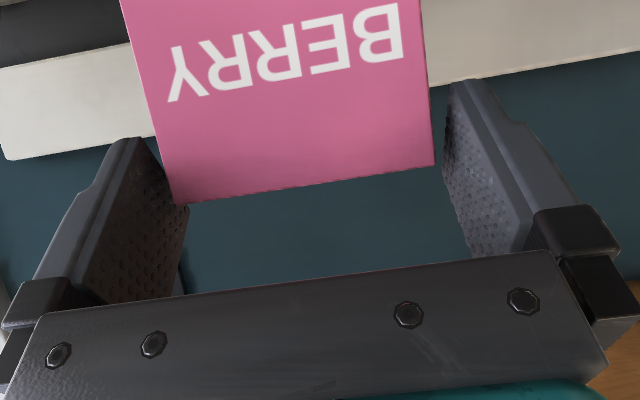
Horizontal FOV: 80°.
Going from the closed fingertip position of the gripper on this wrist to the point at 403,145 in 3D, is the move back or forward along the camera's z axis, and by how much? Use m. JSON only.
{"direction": "back", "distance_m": 0.021}

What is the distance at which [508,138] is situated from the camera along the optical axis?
92 millimetres

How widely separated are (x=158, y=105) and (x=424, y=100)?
75 mm

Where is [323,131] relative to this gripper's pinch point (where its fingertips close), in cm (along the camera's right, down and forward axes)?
(0.7, -0.4, -2.1)

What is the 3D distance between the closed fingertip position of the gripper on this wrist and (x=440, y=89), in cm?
37.5

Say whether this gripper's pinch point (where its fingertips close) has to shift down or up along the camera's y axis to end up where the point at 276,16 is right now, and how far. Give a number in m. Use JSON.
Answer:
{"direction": "up", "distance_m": 0.034}

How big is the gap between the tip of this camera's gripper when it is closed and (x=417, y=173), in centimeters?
37.4

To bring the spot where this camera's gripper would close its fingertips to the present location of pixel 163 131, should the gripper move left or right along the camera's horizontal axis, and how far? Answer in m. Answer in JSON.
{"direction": "left", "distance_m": 0.040}

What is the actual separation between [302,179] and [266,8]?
0.047 meters

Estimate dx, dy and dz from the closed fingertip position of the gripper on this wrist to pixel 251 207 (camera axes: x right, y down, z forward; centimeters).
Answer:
(-8.4, 2.5, 37.5)

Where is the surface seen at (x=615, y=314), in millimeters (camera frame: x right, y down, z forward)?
(49, 19, 63)

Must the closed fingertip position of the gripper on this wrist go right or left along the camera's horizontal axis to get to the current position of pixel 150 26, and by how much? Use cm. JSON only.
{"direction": "left", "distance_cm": 4.0}

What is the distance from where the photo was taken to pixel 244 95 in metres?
0.108

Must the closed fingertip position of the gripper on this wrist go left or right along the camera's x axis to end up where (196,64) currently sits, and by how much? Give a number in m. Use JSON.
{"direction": "left", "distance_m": 0.028}

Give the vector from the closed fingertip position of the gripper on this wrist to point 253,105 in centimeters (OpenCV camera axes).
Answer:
(-1.3, -1.1, -2.1)

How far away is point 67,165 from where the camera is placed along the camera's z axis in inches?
19.91

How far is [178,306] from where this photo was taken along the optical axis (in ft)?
0.229

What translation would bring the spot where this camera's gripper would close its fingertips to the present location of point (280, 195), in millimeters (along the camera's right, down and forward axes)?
(-45, 10, 368)

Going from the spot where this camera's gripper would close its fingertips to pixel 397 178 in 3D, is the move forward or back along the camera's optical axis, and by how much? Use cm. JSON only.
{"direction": "forward", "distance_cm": 35.4}

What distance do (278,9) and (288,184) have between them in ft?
0.156
